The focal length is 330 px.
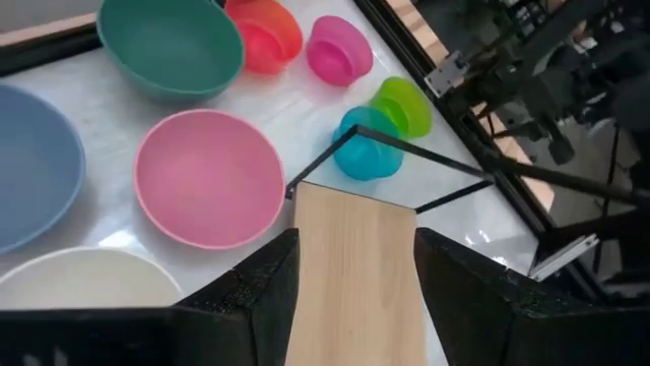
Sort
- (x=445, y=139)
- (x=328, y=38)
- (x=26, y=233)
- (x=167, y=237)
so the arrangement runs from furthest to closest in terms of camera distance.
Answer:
(x=445, y=139) → (x=328, y=38) → (x=167, y=237) → (x=26, y=233)

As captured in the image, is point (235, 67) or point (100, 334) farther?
point (235, 67)

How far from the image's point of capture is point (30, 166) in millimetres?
317

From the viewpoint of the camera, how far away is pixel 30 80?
352 mm

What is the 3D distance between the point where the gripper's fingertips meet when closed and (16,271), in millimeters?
296

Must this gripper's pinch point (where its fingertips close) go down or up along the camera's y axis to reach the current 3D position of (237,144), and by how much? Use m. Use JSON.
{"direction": "up", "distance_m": 0.070}

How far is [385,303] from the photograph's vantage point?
42.5cm

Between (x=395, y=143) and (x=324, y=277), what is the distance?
0.592ft

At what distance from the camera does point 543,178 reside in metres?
0.649

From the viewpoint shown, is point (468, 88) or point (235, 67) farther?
point (468, 88)

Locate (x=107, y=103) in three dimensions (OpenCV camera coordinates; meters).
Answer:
(-0.260, -0.098, 0.383)

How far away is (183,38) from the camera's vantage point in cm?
43.3

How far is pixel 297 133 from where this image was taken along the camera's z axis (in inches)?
19.92

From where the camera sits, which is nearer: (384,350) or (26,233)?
(26,233)

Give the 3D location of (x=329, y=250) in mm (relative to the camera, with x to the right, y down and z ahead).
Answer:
(2, 81, 413)

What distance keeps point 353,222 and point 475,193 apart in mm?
361

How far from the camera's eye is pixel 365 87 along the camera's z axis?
624 millimetres

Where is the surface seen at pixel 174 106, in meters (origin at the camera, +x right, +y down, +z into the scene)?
(-0.189, -0.098, 0.401)

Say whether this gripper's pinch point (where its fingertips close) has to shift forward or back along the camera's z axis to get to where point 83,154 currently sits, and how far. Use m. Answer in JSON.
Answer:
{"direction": "forward", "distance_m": 0.186}

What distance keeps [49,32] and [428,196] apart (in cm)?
58.3

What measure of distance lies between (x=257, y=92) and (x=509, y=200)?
587 millimetres

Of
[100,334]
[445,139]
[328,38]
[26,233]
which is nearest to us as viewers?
[100,334]

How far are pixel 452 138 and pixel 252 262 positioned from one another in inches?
27.66

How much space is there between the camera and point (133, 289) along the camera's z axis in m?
0.315

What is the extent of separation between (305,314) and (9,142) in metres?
0.340

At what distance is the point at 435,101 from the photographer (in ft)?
2.324

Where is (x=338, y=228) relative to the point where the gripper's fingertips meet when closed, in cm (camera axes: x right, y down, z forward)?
(0.4, 3.6, 32.1)
